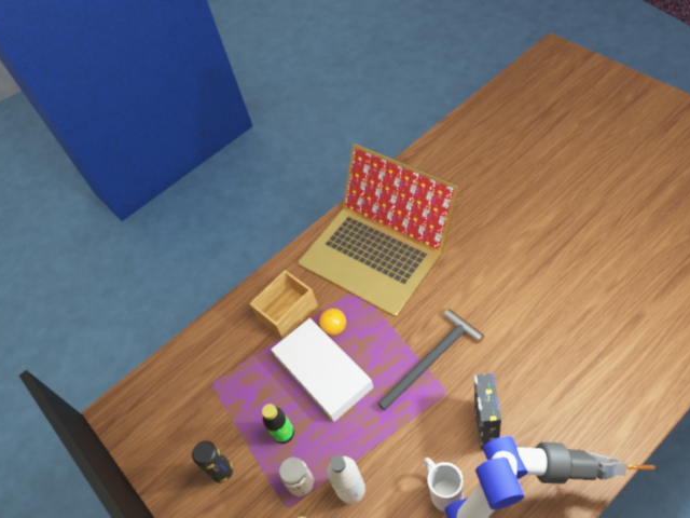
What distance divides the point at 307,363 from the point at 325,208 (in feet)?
4.653

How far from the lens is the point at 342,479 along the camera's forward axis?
1.324m

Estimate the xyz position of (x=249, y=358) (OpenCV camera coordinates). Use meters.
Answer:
(-0.242, 0.253, 1.676)

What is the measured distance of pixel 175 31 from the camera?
2.719 m

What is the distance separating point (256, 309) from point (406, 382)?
0.420m

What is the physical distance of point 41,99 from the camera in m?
2.491

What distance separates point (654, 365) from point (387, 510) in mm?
685

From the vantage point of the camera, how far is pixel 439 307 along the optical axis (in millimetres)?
1678

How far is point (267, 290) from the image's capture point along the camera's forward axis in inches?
66.93

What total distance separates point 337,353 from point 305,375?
0.305 feet

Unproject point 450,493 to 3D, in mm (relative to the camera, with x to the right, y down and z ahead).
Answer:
(223, 498, 1409)

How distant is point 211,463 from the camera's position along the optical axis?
1.408 m

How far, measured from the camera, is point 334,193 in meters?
2.975

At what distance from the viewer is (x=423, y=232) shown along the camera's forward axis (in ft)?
5.779

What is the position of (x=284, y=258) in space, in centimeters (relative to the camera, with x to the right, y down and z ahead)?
(-17.0, -0.1, 184.4)

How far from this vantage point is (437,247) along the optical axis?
1.752 meters

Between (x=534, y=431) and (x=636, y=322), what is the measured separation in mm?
373

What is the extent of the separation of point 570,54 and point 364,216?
902 millimetres
